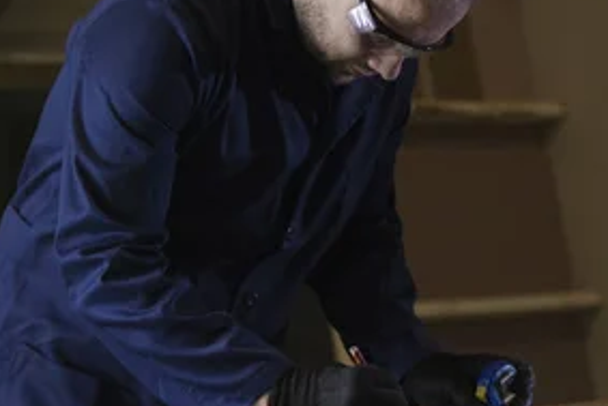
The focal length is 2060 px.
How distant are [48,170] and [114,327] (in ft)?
1.04

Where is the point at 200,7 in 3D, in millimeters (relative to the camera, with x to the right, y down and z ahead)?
(-142, -270, 2852)

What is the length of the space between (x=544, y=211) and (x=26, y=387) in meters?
2.13

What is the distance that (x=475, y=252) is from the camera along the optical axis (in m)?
4.71

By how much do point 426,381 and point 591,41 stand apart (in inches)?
73.4

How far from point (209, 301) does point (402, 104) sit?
1.54 ft

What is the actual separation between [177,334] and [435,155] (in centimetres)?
198

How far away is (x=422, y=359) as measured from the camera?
10.5 ft

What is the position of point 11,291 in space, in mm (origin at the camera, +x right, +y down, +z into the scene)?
(-426, 129, 3033)

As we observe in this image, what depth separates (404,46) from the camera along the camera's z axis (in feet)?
9.39

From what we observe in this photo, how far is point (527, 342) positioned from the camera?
479 centimetres

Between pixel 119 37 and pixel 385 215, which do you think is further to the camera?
pixel 385 215

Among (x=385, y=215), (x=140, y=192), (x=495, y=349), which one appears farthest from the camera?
(x=495, y=349)

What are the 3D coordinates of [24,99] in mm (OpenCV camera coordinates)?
(-674, -249, 5010)

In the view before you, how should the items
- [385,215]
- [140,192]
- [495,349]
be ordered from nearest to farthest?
[140,192], [385,215], [495,349]

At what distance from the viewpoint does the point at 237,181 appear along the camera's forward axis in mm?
2979

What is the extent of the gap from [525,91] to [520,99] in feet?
0.10

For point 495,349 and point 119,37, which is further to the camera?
point 495,349

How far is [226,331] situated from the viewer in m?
2.79

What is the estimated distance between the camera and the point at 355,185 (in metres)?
3.14

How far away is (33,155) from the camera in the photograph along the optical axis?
3.03m

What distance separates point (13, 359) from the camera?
3.01 meters
